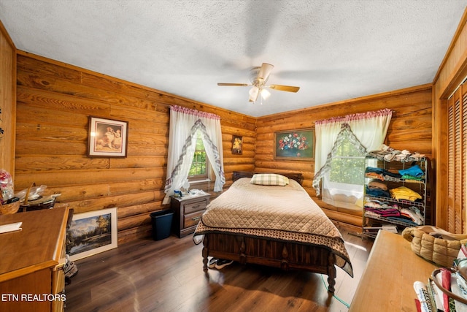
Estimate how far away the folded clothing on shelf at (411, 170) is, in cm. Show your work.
Endpoints: (398, 172), (424, 172)
Physical size ≈ 37.0 cm
Size in pixels = 424 − 398 = 26 px
Focal length ≈ 170 px
Distance = focal length × physical size / size in pixels = 170 × 37.0 / 26 = 241.9 cm
